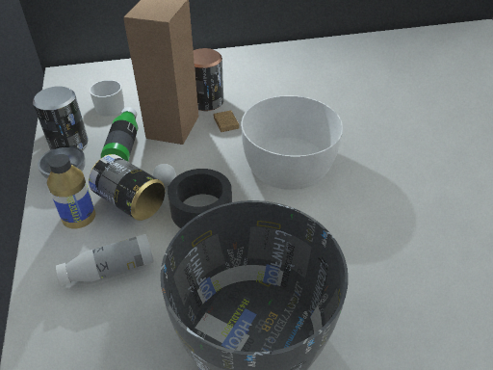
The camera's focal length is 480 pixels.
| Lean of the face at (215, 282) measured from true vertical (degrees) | 15 |
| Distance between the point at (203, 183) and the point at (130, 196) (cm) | 13.2 |
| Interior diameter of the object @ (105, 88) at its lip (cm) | 6.1 |
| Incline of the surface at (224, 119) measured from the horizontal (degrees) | 0 |
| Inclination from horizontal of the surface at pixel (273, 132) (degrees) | 72 |
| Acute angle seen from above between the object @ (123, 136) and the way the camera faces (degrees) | 1 |
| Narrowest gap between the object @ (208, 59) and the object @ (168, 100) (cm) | 1.8 |
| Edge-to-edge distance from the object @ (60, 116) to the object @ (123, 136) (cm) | 4.7 |
